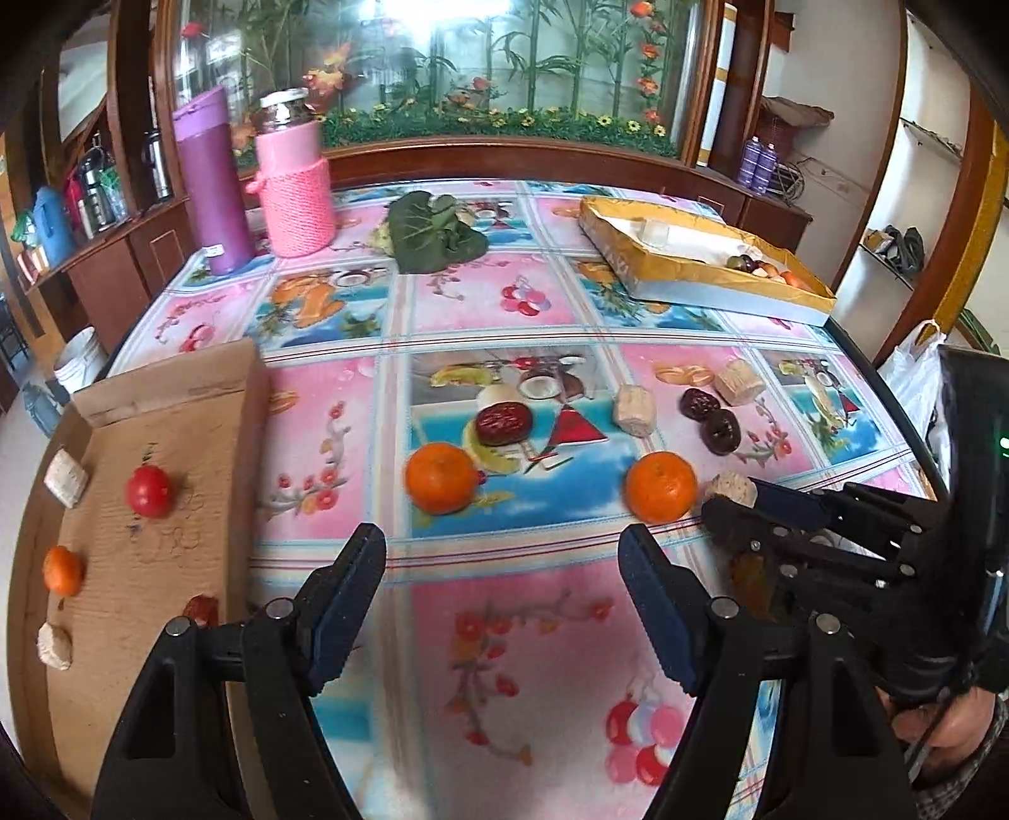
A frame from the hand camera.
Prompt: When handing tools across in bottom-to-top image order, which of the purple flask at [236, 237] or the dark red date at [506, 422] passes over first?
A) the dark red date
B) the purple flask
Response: A

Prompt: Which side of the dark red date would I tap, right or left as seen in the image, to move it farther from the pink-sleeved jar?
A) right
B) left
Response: B

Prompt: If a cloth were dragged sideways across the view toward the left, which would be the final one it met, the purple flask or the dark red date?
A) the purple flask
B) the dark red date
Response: A

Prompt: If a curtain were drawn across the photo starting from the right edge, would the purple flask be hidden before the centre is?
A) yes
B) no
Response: B

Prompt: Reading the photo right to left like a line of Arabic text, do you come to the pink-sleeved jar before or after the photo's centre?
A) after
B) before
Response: A

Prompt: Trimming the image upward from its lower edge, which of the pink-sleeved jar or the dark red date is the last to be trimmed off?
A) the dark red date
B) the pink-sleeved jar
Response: B

